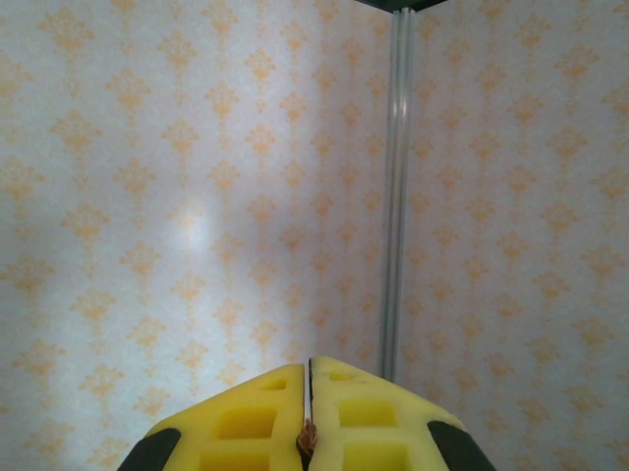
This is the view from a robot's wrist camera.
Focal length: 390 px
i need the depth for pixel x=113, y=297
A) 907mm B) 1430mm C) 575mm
C) 575mm
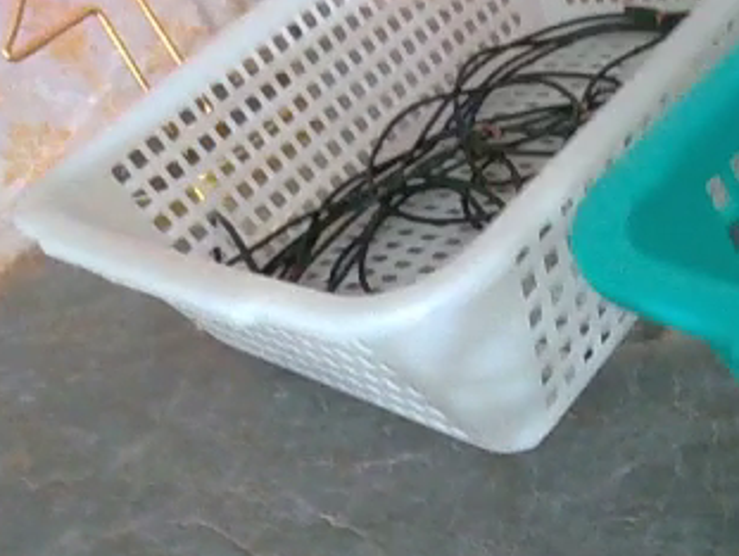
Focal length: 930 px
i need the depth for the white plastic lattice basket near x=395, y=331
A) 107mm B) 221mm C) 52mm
B) 221mm
